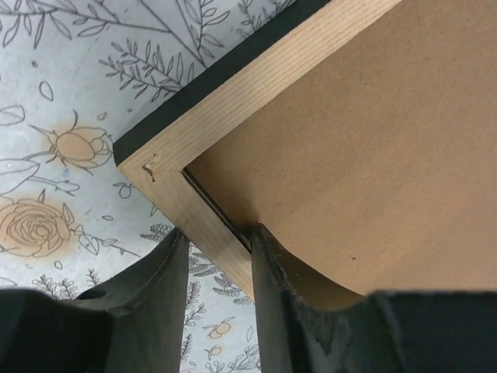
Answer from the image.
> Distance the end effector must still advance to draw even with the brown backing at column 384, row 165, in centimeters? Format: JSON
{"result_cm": 2.9}
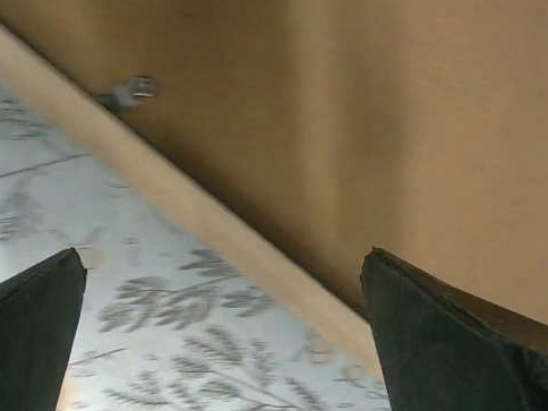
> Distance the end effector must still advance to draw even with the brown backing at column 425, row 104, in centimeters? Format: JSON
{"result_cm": 5.7}
